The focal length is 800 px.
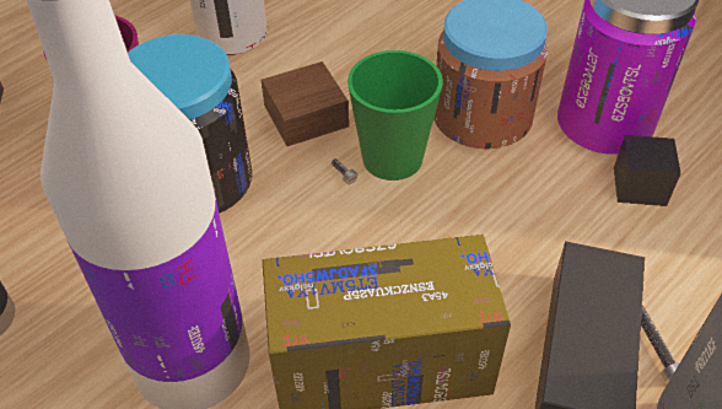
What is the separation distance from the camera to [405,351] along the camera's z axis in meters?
0.439

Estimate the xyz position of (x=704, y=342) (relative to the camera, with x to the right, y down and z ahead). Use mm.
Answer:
(161, 65, 378)

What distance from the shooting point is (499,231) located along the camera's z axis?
0.578 metres

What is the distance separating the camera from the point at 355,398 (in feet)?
1.552

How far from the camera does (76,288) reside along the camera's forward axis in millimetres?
549

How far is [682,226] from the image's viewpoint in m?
0.580

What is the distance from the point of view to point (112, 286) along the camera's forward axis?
0.386 metres

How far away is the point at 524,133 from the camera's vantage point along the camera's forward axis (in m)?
0.630

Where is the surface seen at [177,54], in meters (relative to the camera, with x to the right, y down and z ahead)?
(-0.124, -0.101, 0.537)

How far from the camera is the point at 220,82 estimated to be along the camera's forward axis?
518 mm

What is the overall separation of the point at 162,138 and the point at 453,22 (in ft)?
0.994

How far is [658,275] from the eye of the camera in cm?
55.2

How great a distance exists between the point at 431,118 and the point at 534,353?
17.9 cm

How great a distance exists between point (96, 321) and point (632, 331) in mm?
344

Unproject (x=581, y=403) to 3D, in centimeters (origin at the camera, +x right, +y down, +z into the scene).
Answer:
(12.3, 11.1, 44.5)
